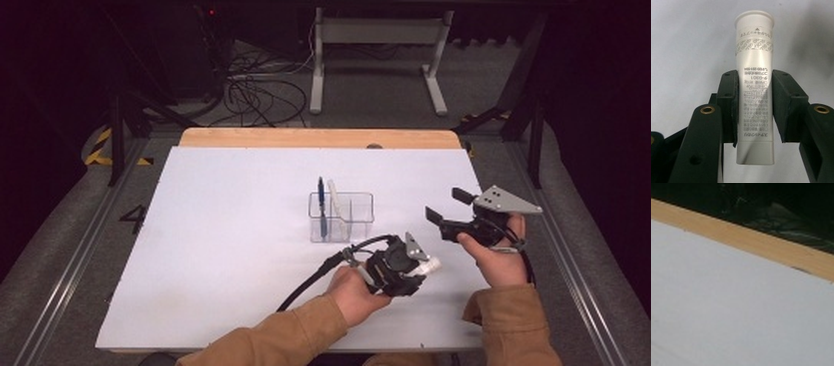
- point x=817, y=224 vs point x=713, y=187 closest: Point x=713, y=187.
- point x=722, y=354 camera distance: 27 centimetres.
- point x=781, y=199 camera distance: 221 centimetres.
